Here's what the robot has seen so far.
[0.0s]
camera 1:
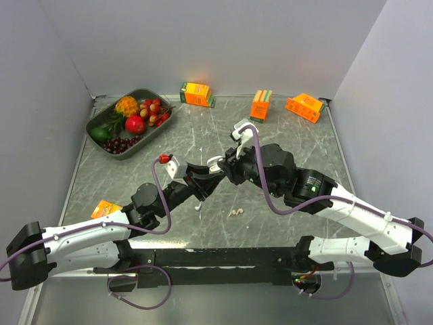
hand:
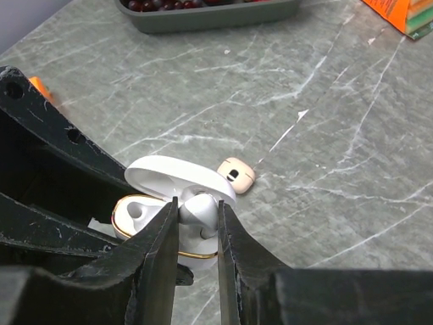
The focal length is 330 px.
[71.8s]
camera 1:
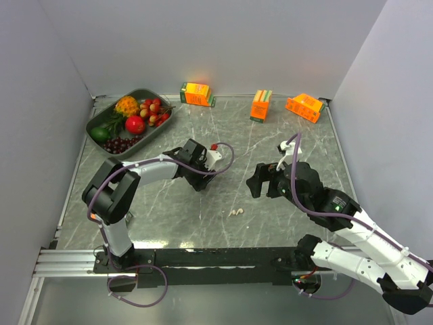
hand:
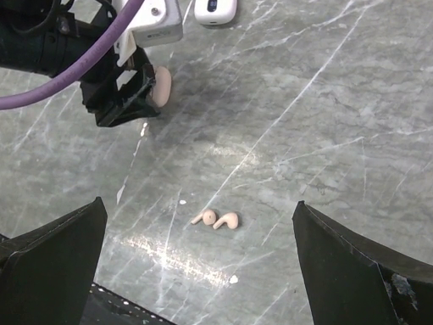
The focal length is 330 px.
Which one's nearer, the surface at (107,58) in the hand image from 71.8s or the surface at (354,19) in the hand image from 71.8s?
surface at (107,58) in the hand image from 71.8s
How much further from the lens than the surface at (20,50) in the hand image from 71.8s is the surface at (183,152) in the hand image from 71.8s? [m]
0.146
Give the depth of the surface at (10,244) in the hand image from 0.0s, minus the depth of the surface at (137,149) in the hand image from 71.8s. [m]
-0.305
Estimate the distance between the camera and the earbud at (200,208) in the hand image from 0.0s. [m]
0.131
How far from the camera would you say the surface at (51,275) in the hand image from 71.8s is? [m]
0.100
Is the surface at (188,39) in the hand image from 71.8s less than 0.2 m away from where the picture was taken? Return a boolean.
False
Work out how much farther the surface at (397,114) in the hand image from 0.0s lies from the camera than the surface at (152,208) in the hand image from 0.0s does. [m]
0.376
